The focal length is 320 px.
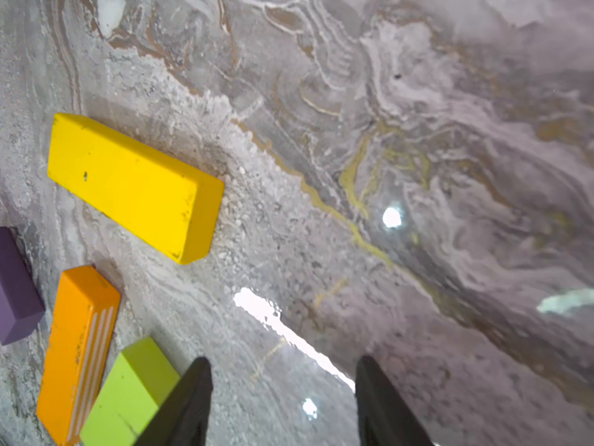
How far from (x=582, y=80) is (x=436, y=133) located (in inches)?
1.21

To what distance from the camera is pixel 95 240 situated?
0.16 m

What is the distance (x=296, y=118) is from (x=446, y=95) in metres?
0.04

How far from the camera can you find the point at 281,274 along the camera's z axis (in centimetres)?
11.3

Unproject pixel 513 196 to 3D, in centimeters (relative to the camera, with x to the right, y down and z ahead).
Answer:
(5.3, -0.6, 8.1)

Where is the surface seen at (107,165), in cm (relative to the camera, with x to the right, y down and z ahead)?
(-7.7, -2.2, 12.3)

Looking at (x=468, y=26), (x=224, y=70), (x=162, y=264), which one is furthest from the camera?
(x=162, y=264)

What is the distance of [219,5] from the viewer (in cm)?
10.9

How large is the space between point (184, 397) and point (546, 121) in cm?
10.5

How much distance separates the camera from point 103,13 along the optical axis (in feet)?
0.44

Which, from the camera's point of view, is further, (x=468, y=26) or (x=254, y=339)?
(x=254, y=339)

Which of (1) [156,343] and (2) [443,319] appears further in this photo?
(1) [156,343]

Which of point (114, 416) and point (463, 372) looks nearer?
point (463, 372)

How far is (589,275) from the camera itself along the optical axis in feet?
0.26

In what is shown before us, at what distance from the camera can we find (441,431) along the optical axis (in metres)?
0.10

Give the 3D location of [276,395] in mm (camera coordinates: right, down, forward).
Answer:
(-8, 58, 121)

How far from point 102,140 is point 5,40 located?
0.428ft

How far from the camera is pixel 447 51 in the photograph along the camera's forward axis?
8.2cm

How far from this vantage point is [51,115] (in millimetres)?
162

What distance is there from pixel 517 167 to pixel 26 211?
243 millimetres

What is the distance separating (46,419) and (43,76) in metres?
0.17

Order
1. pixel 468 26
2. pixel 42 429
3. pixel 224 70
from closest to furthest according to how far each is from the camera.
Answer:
pixel 468 26, pixel 224 70, pixel 42 429

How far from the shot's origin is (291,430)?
0.12 m
